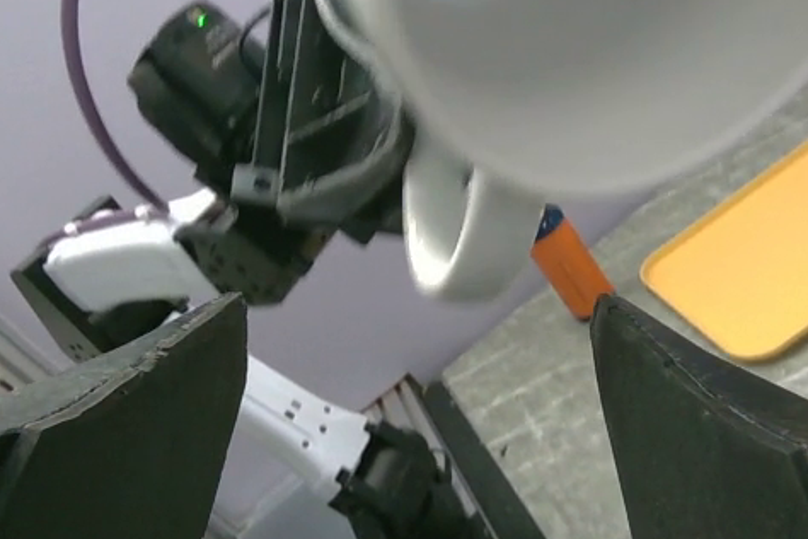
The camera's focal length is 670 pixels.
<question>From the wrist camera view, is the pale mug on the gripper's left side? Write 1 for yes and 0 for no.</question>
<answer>0</answer>
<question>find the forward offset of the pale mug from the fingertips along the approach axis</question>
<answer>Only counting the approach direction, the pale mug is forward of the fingertip plane by 0.052 m.</answer>
